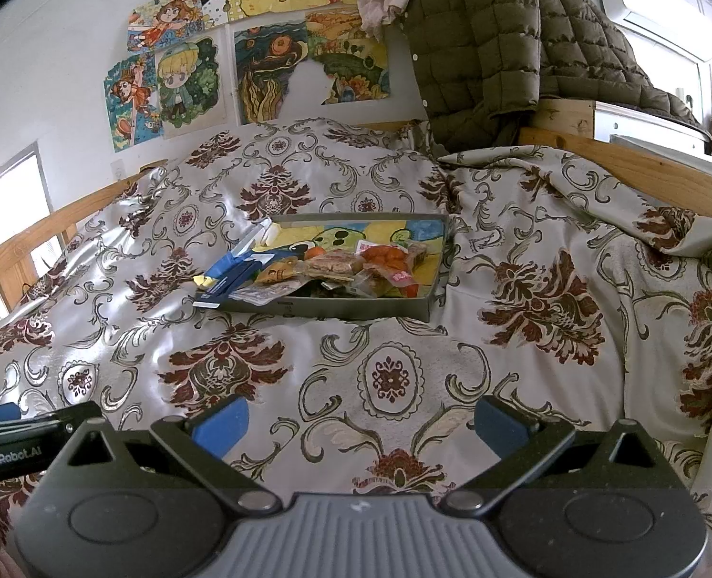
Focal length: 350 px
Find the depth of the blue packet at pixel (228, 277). 19.9 in
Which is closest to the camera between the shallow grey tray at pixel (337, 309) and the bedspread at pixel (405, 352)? the bedspread
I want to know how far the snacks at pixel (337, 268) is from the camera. 18.3 in
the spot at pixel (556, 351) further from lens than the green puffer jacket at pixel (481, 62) no
